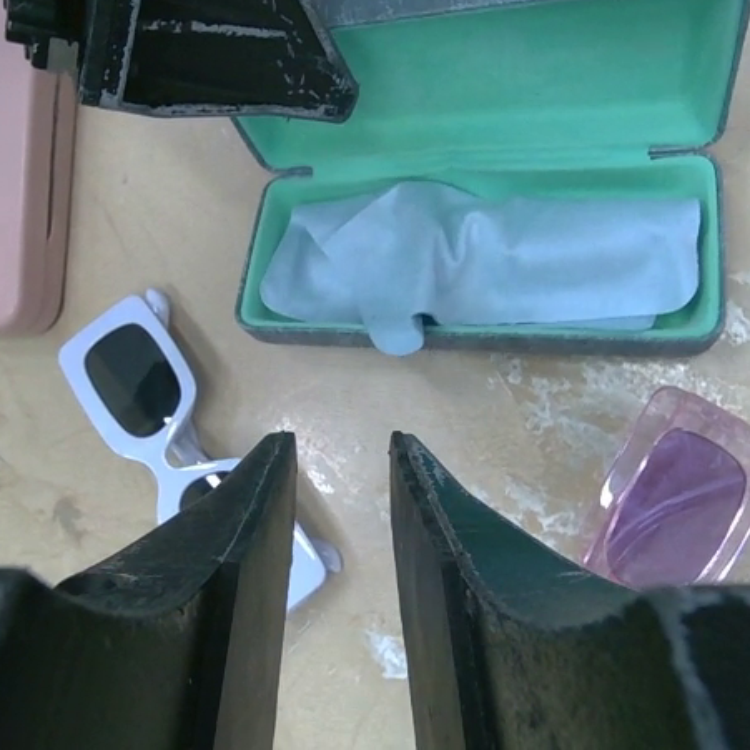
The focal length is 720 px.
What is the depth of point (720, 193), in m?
0.219
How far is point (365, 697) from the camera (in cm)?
27.4
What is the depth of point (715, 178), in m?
0.217
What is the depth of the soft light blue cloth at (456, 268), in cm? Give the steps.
Actual size ≈ 14.2 cm
Opposite edges: (268, 268), (699, 268)
Size in pixels = 699 − 268 = 431 px
Distance = focal length × actual size / size in pixels = 720 × 14.2 / 431 = 23.7 cm
